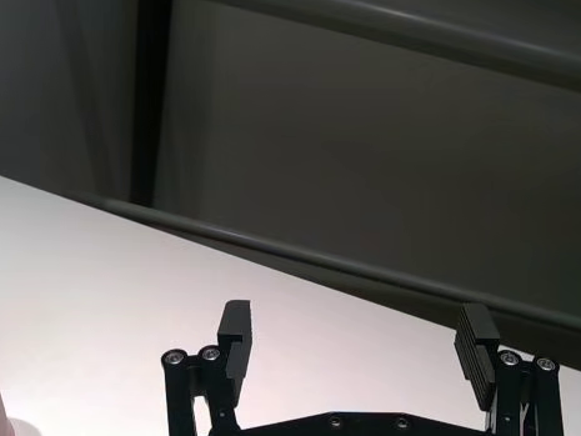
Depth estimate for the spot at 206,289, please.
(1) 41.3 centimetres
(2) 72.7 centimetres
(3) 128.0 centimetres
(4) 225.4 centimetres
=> (1)
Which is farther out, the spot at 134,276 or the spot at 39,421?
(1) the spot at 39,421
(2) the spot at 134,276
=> (2)
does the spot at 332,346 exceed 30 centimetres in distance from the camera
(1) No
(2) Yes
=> (2)
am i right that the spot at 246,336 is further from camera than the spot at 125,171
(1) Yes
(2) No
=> (2)
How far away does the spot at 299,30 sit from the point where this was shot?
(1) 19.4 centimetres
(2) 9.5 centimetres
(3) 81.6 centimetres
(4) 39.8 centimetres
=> (3)
